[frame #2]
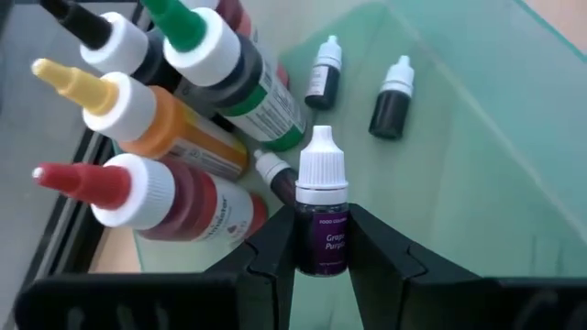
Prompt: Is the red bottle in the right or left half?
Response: Left.

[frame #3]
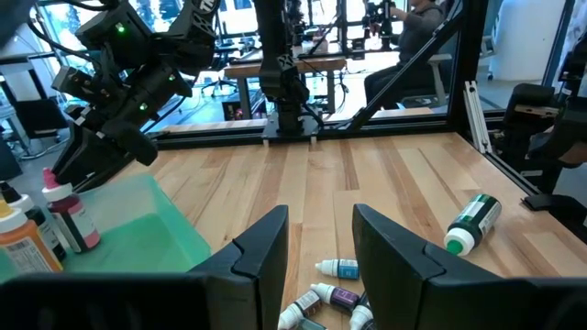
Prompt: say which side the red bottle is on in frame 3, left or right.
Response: Left.

